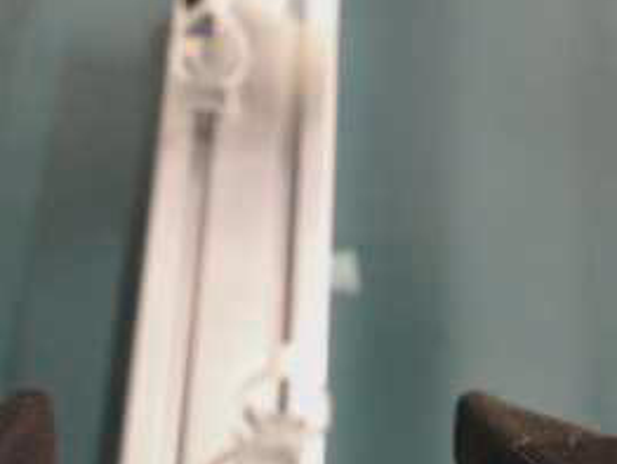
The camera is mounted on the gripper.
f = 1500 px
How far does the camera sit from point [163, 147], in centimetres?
approx. 52.5 cm
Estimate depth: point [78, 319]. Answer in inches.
approx. 19.7 in
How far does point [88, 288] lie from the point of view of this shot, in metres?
approx. 0.508 m
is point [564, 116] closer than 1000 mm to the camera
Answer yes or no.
yes
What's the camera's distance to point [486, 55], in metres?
approx. 0.592 m
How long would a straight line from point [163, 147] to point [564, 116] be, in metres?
approx. 0.156 m
